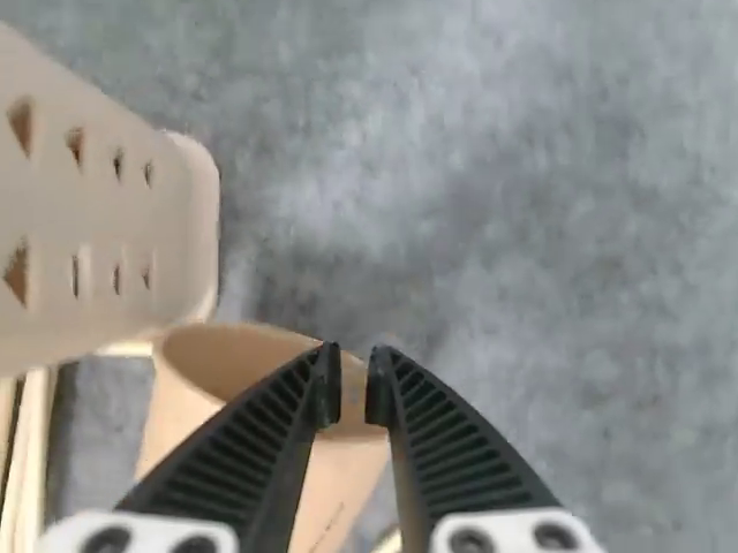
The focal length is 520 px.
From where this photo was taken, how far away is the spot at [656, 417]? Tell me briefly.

I'd estimate 18cm.

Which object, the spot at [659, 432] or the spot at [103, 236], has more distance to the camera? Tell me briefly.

The spot at [659, 432] is farther.

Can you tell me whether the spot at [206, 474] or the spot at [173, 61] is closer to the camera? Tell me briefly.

Going with the spot at [206, 474].

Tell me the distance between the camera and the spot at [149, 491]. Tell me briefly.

It's roughly 8cm from the lens.

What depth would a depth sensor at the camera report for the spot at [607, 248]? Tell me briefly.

Approximately 18cm.

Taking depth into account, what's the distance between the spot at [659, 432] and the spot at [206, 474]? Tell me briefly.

They're about 16cm apart.

